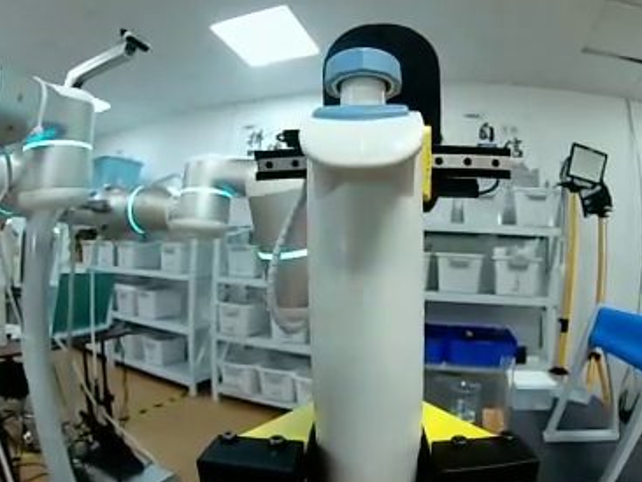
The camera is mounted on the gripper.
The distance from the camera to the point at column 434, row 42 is 2.2 m.
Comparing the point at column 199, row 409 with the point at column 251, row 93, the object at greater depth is the point at column 251, row 93.
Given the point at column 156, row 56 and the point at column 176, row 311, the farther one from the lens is the point at column 176, row 311.
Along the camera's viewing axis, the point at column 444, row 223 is 2.1 m out.
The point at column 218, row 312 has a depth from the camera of 2.7 m.
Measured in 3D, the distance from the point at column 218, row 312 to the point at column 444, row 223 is 1.7 m.
